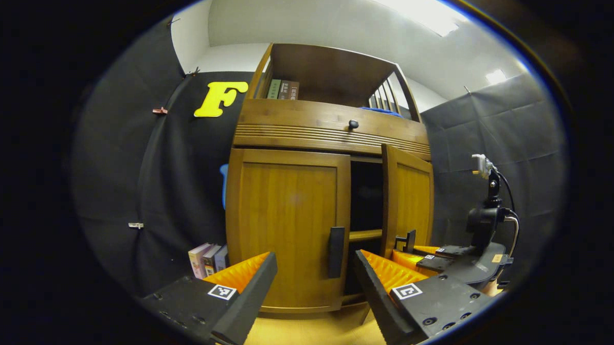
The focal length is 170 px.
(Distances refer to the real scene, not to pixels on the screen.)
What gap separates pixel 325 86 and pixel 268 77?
343 millimetres

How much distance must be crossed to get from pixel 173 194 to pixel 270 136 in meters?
0.694

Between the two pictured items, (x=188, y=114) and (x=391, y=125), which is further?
(x=188, y=114)

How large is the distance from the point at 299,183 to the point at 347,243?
194 mm

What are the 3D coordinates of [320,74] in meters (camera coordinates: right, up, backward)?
(0.061, 0.569, -0.700)

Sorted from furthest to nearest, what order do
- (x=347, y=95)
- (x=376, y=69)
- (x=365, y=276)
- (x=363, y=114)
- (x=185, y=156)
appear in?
(x=347, y=95), (x=185, y=156), (x=376, y=69), (x=363, y=114), (x=365, y=276)

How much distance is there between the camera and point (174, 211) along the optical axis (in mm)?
618

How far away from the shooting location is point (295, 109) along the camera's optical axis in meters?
0.389

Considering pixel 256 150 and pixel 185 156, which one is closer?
pixel 256 150

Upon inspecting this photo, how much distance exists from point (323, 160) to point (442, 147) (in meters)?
1.206

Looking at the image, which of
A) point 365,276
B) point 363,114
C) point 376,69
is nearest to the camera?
point 365,276

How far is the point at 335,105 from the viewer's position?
406mm

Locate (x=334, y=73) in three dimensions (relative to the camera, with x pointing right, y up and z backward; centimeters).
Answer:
(13.4, 57.1, -68.9)

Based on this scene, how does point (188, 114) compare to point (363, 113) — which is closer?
point (363, 113)

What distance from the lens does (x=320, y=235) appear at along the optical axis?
34.1 cm

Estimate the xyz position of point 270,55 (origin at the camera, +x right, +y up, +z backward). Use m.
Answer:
(-0.174, 0.609, -0.563)

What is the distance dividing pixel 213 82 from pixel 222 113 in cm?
33.3

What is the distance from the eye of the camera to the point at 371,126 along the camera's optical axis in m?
0.402

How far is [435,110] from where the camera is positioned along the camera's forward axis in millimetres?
1035

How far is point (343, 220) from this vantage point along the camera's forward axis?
351mm

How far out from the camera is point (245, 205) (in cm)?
33.0

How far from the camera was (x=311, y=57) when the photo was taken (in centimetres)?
58.5

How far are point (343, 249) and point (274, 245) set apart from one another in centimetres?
14.8
